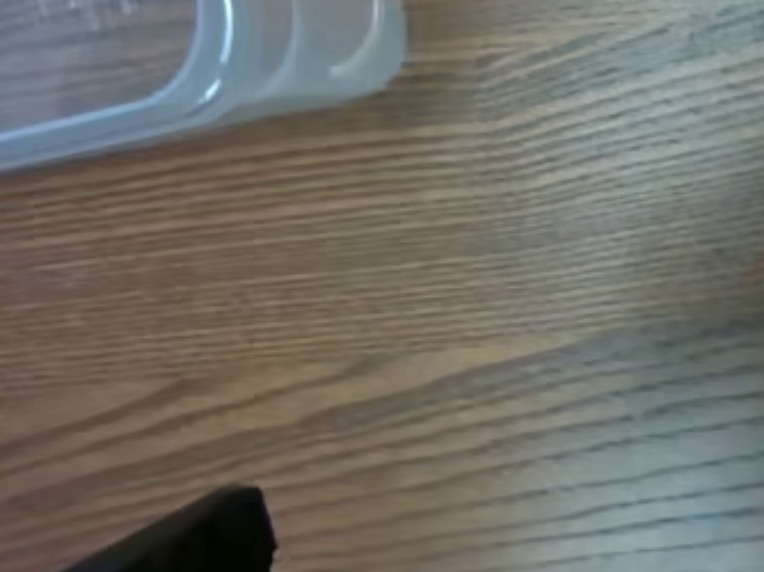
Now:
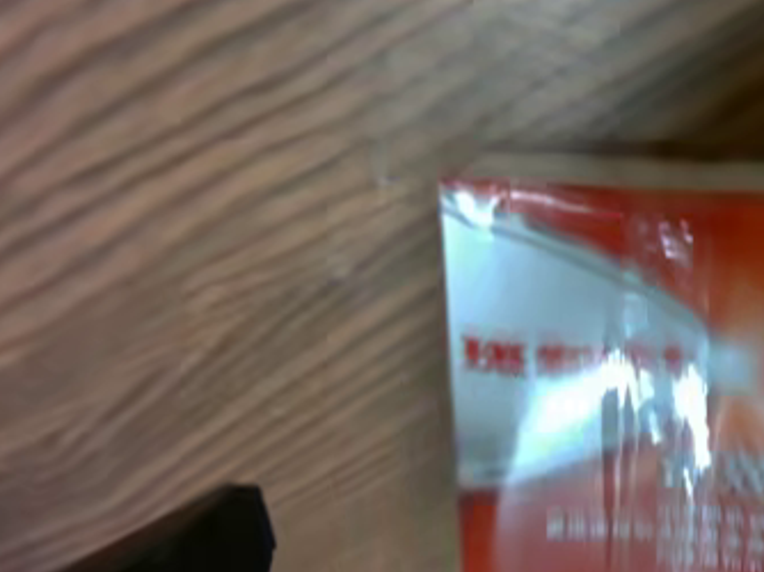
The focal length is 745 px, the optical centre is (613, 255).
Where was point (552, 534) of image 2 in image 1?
out of view
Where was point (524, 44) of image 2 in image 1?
out of view
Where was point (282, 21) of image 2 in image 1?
out of view
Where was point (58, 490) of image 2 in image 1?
[463, 102]
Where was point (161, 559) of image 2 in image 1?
on the gripper
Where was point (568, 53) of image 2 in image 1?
out of view
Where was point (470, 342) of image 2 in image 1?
out of view
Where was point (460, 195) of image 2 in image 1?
out of view
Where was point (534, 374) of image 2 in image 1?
out of view
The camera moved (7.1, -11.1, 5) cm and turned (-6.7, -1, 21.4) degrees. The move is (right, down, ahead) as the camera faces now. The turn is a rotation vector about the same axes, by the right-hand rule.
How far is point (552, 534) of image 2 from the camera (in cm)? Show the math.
Match in image 1: out of view, so can't triangulate
Depth by eye ≈ 13.1 cm
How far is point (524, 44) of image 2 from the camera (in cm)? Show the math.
Match in image 1: out of view, so can't triangulate
Depth by eye ≈ 13.1 cm
